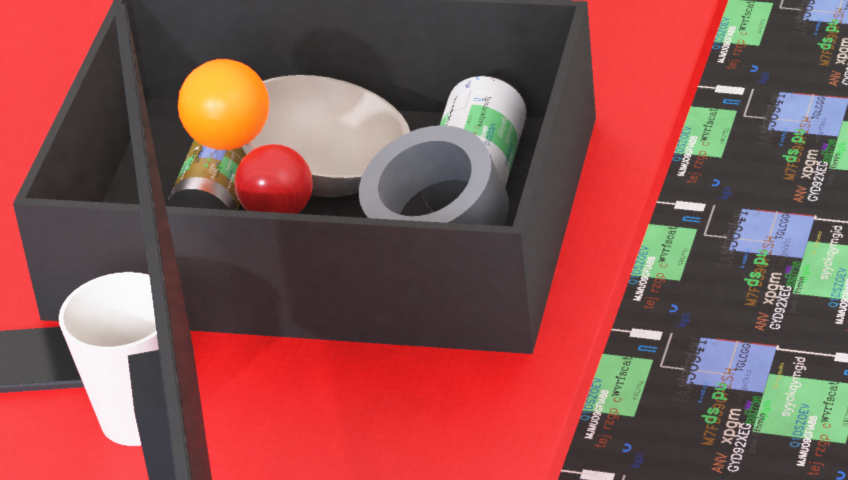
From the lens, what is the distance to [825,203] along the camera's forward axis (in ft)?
11.338

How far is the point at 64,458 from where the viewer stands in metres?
2.201

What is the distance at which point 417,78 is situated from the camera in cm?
246.7

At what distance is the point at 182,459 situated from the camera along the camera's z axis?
5.284 ft

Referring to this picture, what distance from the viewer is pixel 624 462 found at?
3.151 m

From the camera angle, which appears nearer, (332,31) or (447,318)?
(447,318)

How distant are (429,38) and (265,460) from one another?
439mm

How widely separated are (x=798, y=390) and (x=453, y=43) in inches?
36.54

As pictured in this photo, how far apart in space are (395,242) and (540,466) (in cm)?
20.3

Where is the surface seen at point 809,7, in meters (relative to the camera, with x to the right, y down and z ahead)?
(0.497, -0.300, 3.764)

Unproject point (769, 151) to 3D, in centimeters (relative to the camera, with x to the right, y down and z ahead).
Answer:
(41.9, -10.7, 354.2)

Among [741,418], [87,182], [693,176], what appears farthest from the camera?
[693,176]

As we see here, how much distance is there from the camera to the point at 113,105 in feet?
8.032

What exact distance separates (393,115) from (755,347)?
3.144 ft

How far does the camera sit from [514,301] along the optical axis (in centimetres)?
221.0

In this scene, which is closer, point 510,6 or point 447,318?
point 447,318

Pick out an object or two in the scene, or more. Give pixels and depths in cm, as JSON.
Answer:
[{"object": "cup", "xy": [105, 342], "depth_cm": 221.5}]

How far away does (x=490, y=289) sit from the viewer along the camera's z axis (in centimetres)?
220.7
